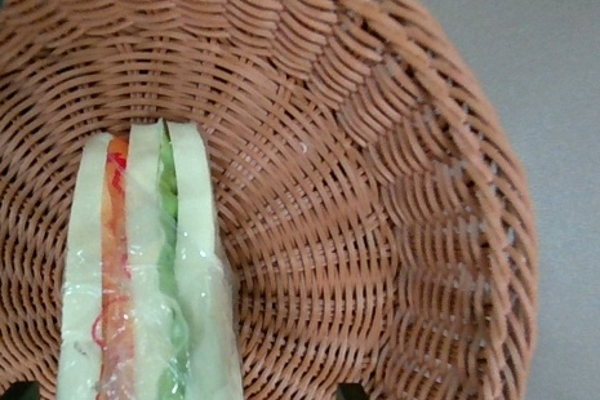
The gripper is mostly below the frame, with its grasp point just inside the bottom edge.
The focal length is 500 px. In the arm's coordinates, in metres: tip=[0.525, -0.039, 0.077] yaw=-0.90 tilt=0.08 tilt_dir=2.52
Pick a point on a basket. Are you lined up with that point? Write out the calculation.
Basket: at (368, 236)
Where the gripper would land: (192, 390)
Error right in the picture: about 0.067 m
Error up in the picture: about 0.038 m
Picture right, in the arm's axes = (cos(yaw), sin(yaw)) = (cos(-0.90), sin(-0.90)) = (0.622, -0.783)
Picture up, in the arm's axes = (-sin(yaw), cos(yaw)) = (0.783, 0.622)
Move = error right * picture right + error up * picture up = 0.067 * (0.622, -0.783) + 0.038 * (0.783, 0.622) = (0.071, -0.029) m
Target = tip + move = (0.525, -0.039) + (0.071, -0.029) = (0.596, -0.068) m
Distance to move = sqrt(0.071^2 + (-0.029)^2) = 0.077 m
Lined up (within 0.02 m)? 0.077 >= 0.02, so no
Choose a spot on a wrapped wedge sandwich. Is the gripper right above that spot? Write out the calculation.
Wrapped wedge sandwich: at (151, 352)
Where the gripper would land: (192, 390)
Error right in the picture: about -0.011 m
Error up in the picture: about 0.017 m
Picture right, in the arm's axes = (cos(yaw), sin(yaw)) = (cos(-0.90), sin(-0.90)) = (0.622, -0.783)
Picture up, in the arm's axes = (-sin(yaw), cos(yaw)) = (0.783, 0.622)
Move = error right * picture right + error up * picture up = -0.011 * (0.622, -0.783) + 0.017 * (0.783, 0.622) = (0.006, 0.019) m
Target = tip + move = (0.525, -0.039) + (0.006, 0.019) = (0.531, -0.020) m
Distance to move = sqrt(0.006^2 + 0.019^2) = 0.01992 m
Lined up (within 0.02 m)? 0.01992 < 0.02, so yes
